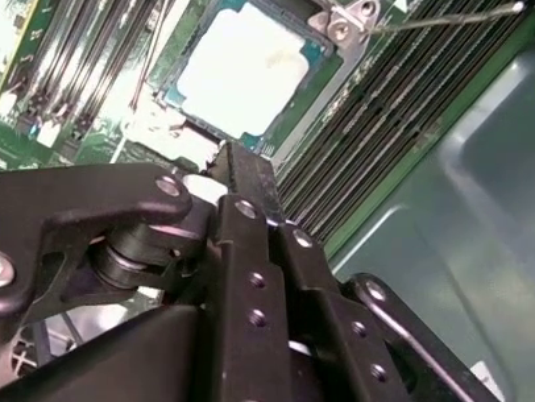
Operator: Could you tell me the width of the cpu at (252, 70)?
Robot: 4.4 centimeters.
